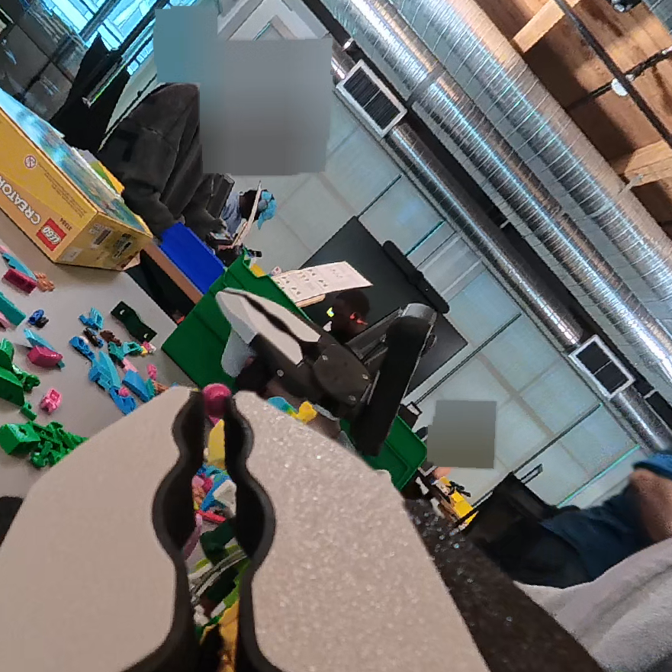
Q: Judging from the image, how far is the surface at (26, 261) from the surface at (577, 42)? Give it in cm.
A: 529
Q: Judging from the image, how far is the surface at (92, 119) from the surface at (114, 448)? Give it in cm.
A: 230
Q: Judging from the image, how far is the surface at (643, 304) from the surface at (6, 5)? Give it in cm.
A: 555
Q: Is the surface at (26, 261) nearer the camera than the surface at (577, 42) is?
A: Yes
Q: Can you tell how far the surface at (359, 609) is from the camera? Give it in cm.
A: 7
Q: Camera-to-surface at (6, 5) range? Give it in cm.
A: 489
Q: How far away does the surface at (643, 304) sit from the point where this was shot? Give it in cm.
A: 563
